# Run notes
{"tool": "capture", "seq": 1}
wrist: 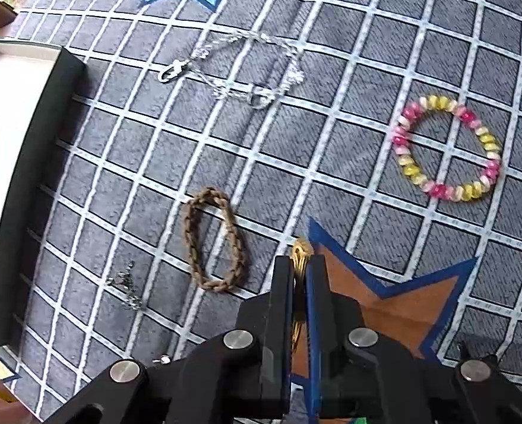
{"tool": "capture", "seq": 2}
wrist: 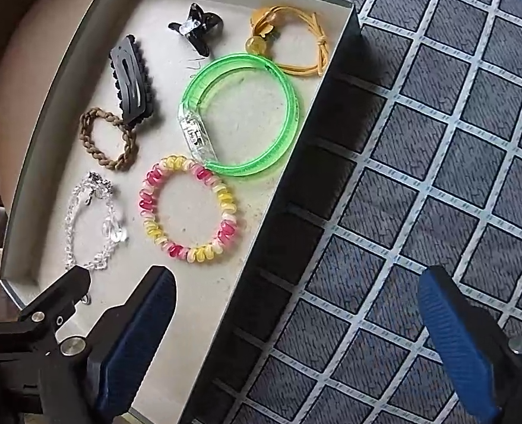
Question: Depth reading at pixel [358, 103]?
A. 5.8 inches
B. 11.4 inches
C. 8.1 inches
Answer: C

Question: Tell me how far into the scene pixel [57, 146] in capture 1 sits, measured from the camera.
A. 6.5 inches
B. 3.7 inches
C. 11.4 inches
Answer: C

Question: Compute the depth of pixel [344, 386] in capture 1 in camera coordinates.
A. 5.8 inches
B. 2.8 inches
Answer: B

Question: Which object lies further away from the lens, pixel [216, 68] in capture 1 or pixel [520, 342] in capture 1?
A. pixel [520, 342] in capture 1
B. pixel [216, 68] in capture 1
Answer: B

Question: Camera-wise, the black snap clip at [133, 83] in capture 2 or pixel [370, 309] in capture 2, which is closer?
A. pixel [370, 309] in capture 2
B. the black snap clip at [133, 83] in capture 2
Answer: A

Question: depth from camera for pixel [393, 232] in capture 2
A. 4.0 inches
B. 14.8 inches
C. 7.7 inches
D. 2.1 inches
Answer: C

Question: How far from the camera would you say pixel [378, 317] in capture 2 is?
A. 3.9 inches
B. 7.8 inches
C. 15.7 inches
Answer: B

